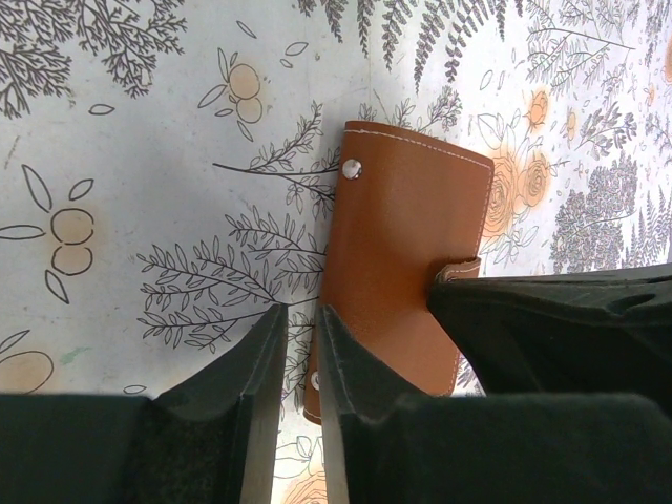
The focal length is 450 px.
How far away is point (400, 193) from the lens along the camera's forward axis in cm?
15.6

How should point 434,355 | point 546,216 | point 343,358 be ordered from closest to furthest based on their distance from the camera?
point 343,358
point 434,355
point 546,216

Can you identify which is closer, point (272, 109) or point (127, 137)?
point (127, 137)

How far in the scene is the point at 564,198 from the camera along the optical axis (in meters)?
0.292

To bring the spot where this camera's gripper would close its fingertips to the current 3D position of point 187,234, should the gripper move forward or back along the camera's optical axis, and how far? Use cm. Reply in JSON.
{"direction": "back", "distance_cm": 2.5}

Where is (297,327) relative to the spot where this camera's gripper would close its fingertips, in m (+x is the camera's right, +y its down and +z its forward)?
(-0.002, 0.006, 0.009)

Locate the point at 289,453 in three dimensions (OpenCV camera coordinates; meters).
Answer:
(-0.017, 0.075, 0.166)

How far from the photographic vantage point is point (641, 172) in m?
0.385

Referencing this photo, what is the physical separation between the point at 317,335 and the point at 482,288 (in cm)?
5.5

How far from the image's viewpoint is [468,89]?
0.661ft

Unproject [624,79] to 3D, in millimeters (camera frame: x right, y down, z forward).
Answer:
(199, -119, 323)

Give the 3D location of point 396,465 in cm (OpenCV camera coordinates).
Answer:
(0.5, 1.8, 3.8)

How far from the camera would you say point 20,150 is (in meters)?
0.093

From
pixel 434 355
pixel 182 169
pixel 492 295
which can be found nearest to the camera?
pixel 182 169

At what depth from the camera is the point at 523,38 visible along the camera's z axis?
0.736ft

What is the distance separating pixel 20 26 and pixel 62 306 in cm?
6.2

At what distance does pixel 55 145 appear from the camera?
0.321ft

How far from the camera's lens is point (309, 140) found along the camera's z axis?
0.146 metres

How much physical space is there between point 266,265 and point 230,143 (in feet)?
0.130

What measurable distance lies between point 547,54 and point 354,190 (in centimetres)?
16.5

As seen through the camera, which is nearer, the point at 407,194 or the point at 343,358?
the point at 343,358

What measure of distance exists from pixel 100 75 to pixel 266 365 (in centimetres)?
7.7

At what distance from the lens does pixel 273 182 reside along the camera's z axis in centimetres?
14.0

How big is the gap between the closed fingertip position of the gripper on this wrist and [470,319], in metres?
0.056

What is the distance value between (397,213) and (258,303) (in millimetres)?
56

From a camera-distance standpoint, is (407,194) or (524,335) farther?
(407,194)

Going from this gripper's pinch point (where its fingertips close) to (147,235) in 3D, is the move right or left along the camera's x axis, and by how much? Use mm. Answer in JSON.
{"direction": "left", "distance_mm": 38}
